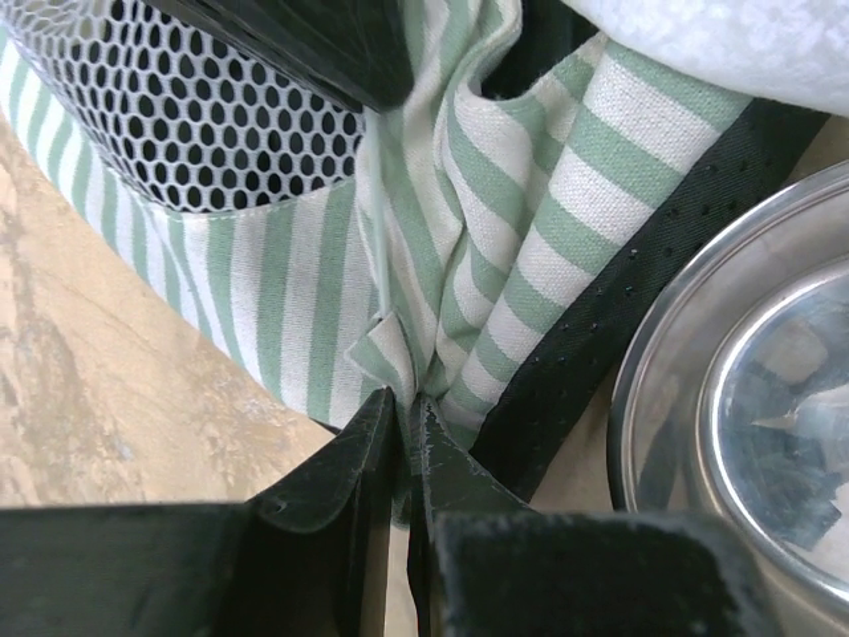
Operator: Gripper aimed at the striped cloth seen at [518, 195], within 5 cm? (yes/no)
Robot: no
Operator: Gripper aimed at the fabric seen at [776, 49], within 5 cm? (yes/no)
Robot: no
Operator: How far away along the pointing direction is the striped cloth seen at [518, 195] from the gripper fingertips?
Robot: I'd say 2.3 cm.
